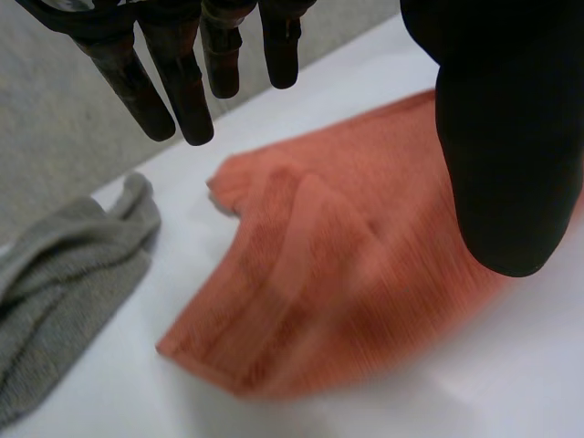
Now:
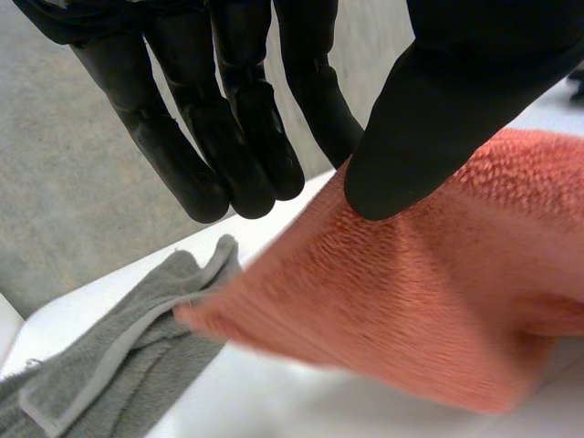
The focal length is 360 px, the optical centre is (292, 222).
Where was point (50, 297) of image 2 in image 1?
out of view
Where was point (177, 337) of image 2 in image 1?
[73, 277]
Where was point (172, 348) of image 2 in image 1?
[68, 291]
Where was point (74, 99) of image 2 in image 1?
out of view
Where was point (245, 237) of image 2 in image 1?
[159, 178]
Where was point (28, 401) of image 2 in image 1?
out of view
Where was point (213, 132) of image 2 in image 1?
moved
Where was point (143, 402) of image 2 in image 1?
[36, 360]
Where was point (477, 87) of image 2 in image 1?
on the gripper
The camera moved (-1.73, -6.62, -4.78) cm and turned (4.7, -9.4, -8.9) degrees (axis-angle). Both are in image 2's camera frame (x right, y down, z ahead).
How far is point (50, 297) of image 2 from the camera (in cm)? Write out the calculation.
Match in image 1: out of view, so can't triangulate
Estimated depth ≈ 60.9 cm
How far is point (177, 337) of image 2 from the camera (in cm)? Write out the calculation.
Match in image 1: (73, 277)
Lens distortion: small
Corrected for the turn = (73, 277) rotated by (-4.7, 9.4, 8.9) degrees = (138, 274)
Disparity in y = 274 − 337 = -63 px
Pixels from centre = 274 − 222 = 52 px
Depth = (focal length × move down − pixels from centre × move ahead) / disparity = (360 × (-6.62) − 52 × (-4.78)) / (-63) = (-2383.2 − (-248.56)) / (-63) = -2134.64 / (-63) = 33.9 cm
